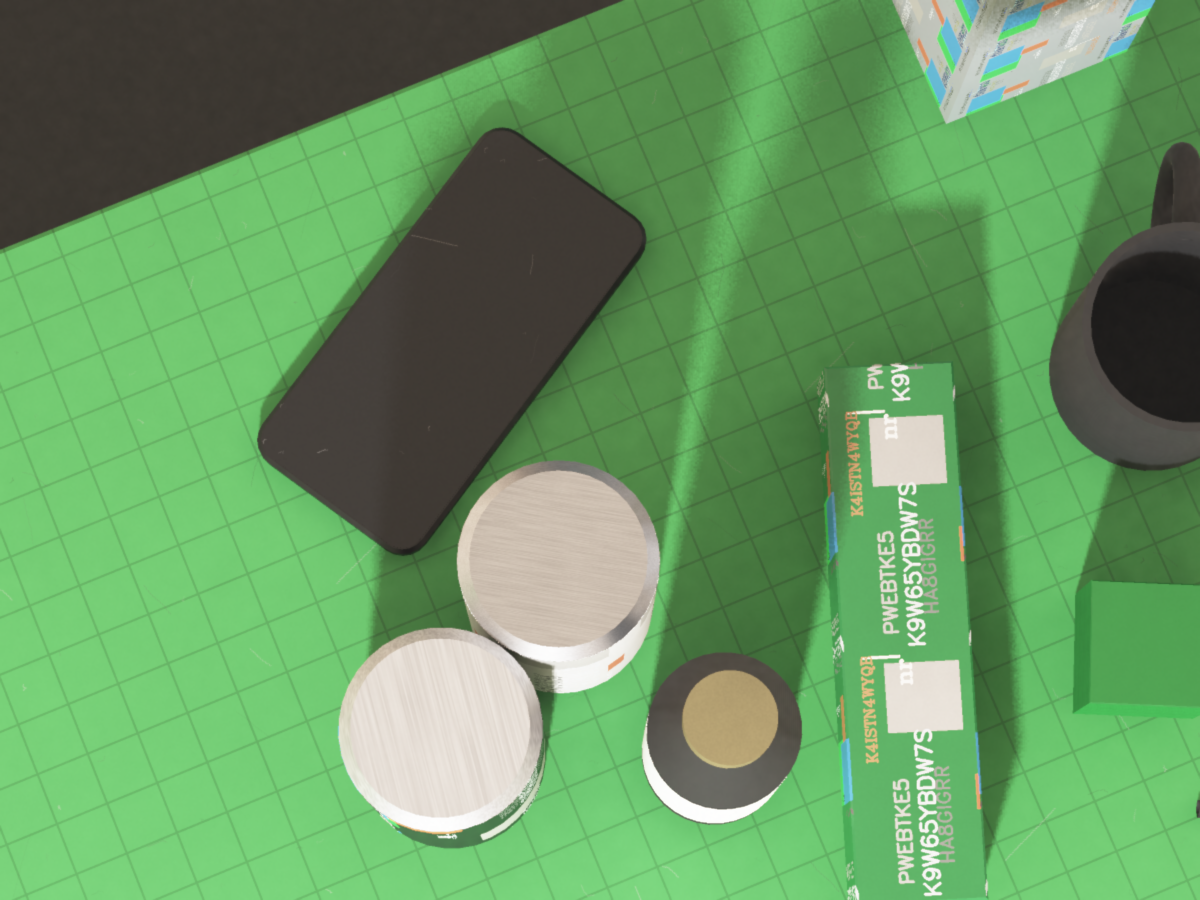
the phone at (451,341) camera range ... 1.31 meters
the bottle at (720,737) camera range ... 1.15 meters
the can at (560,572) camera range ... 1.18 meters
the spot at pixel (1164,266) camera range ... 1.30 meters
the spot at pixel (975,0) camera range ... 1.20 meters
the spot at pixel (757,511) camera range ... 1.31 meters
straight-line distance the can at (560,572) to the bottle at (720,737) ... 0.08 meters
